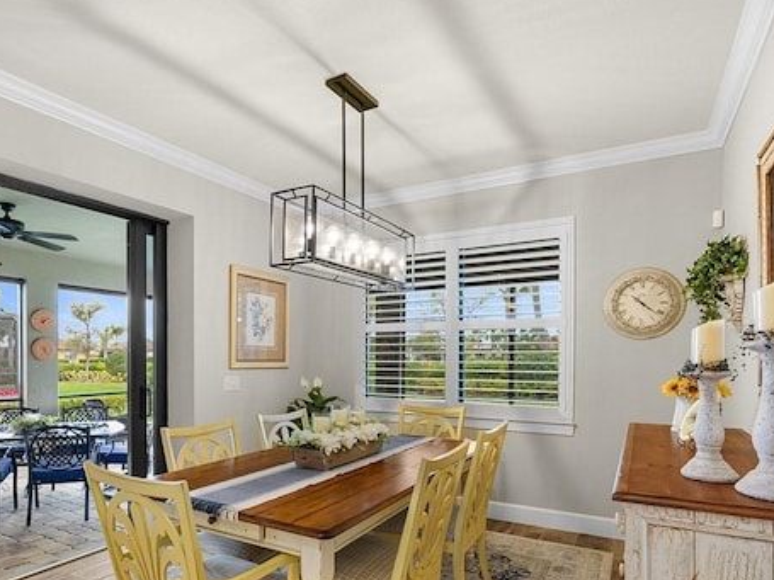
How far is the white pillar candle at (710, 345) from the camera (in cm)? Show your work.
Edges: (710, 320), (710, 365)
Real span ≈ 14.9 cm
Span in the image = 365 - 320 = 45 px
Focal length ≈ 520 px
Distance from the camera = focal length · real span / span in the image = 520 · 14.9 / 45 = 172.2 cm
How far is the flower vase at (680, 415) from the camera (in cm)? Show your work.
Edges: (683, 396), (677, 433)
Real span ≈ 18.1 cm
Span in the image = √((683 - 677)² + (433 - 396)²) = 37 px
Distance from the camera = focal length · real span / span in the image = 520 · 18.1 / 37 = 254.4 cm
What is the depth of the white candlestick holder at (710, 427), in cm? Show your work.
Edges: (722, 371), (707, 482)
Real span ≈ 34.6 cm
Span in the image = √((722 - 707)² + (482 - 371)²) = 112 px
Distance from the camera = focal length · real span / span in the image = 520 · 34.6 / 112 = 160.6 cm
